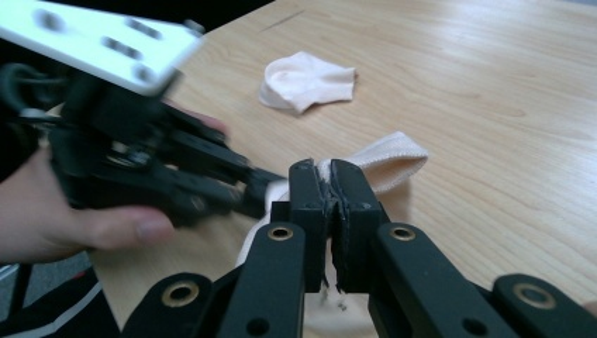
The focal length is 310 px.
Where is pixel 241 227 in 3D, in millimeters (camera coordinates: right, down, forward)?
(-43, 45, 234)

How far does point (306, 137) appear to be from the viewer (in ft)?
0.950

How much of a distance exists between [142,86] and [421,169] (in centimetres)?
20.7

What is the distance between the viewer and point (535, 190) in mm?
221

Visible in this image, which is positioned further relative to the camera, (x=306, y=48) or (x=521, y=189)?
(x=306, y=48)

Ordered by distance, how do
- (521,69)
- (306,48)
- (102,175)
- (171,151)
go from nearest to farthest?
(102,175) → (171,151) → (521,69) → (306,48)

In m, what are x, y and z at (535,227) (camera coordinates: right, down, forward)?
(0.159, 0.039, 0.203)

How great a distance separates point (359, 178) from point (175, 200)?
11.0cm

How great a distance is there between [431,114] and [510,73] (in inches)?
4.21

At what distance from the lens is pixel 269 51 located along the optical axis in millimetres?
407

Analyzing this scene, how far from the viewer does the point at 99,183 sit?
14.4 cm

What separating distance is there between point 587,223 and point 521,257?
0.054 meters

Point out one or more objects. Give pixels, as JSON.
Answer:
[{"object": "sock", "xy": [392, 164]}]

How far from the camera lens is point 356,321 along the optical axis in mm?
173

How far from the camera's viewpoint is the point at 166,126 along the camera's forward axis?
180 mm

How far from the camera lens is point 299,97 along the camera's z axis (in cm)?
30.6

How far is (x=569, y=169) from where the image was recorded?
22.9 cm

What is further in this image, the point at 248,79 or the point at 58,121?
the point at 248,79
